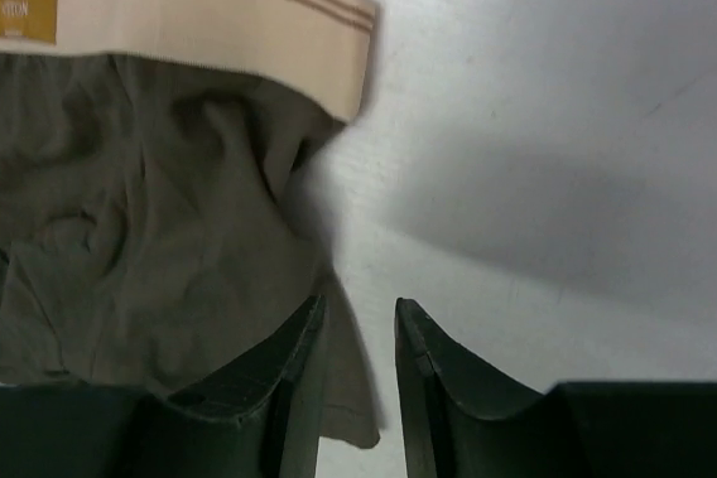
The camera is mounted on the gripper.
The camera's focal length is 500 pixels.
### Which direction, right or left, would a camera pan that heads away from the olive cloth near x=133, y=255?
Right.

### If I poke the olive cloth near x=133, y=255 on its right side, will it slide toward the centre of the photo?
No.

